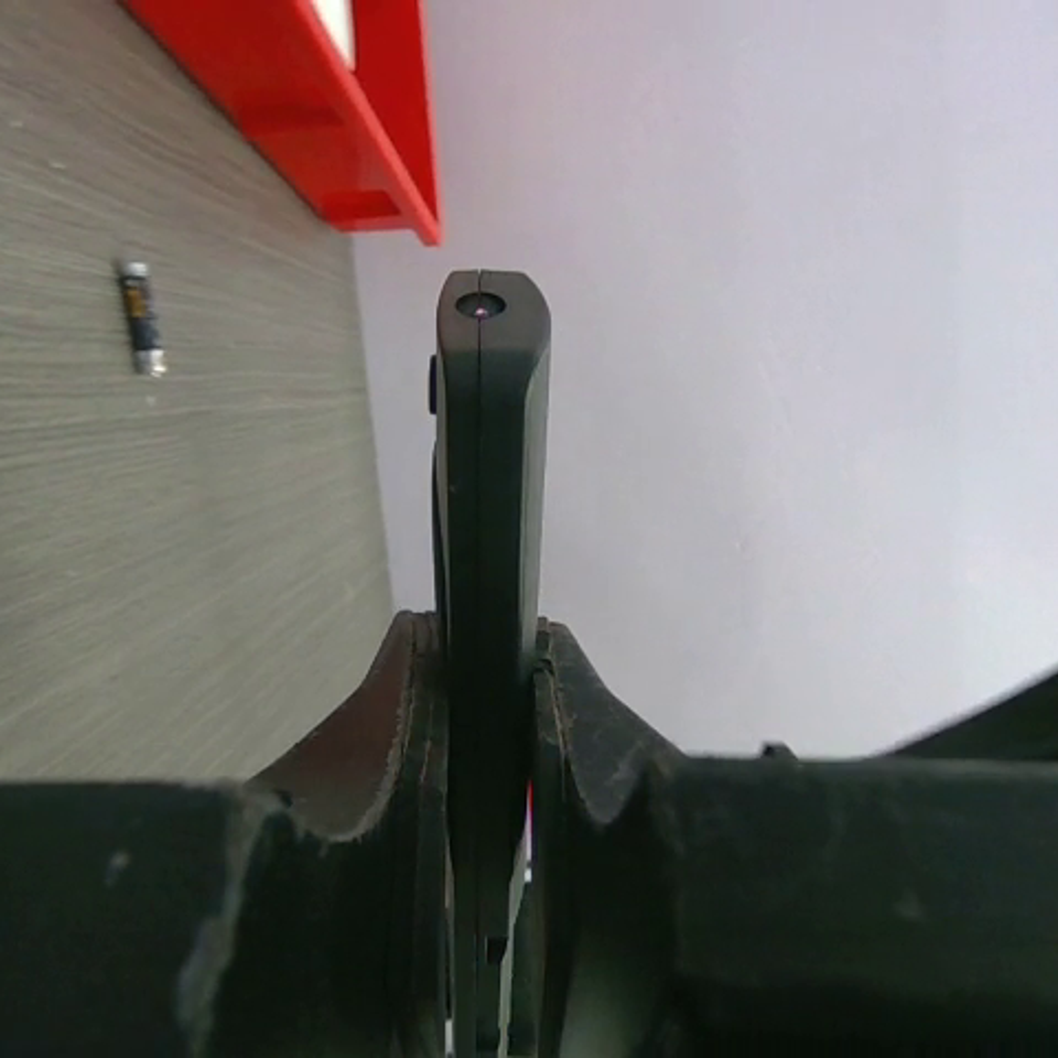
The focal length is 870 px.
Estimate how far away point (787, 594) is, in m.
0.754
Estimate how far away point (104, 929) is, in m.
0.031
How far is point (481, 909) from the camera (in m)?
0.137
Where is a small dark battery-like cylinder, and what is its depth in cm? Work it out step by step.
Position in the image: (146, 347)
Opposite edges: (131, 263), (152, 375)
Size in the image = sqrt((152 - 131)^2 + (375 - 263)^2) = 114 px
Actual size ≈ 4.3 cm
Distance = focal length * actual size / size in the image = 870 * 4.3 / 114 = 32.8 cm
